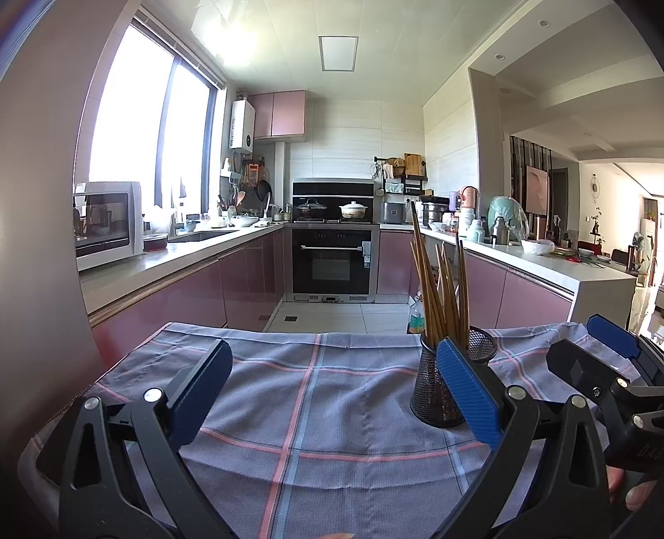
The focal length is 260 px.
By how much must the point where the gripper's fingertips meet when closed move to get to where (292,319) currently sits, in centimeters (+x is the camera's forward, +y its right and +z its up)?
(204.0, -36.1, -40.7)

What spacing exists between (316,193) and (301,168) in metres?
0.378

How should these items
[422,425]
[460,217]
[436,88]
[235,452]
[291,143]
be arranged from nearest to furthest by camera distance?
[235,452]
[422,425]
[460,217]
[436,88]
[291,143]

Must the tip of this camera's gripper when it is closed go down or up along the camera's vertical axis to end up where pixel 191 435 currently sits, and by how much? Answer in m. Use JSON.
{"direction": "down", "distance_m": 0.022}

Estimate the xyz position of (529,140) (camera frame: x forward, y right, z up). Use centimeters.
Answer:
(254.2, 283.8, 185.3)

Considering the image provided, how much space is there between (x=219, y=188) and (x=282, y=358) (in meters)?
2.163

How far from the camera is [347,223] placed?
7.785ft

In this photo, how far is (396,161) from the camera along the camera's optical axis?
2.671 meters

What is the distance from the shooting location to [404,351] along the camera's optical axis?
15.24 inches

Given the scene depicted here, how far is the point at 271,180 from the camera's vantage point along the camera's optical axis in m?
2.751

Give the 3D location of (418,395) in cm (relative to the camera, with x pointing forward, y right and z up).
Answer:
(25.4, 9.6, -14.5)

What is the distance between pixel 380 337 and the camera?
1.409 feet

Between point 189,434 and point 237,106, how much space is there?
2.753 meters

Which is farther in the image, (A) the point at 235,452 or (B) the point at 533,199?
(B) the point at 533,199

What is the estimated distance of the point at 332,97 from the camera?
98.12 inches

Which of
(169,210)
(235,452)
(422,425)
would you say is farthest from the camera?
(169,210)

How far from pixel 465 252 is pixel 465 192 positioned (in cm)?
59.9

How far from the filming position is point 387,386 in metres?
0.304

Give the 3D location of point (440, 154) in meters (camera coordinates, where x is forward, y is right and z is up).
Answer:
(2.263, 1.081, 1.156)

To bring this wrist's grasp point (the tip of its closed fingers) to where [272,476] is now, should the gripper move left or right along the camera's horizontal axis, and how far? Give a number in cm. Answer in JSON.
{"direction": "left", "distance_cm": 5.6}

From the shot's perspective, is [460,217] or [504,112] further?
[504,112]

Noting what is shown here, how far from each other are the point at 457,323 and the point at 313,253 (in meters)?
2.195

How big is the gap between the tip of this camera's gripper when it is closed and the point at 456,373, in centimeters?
6.6

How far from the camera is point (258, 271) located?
1.644 m

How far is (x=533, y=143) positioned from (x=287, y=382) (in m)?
4.294

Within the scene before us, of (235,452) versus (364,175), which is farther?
(364,175)

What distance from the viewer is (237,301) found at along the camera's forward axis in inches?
49.24
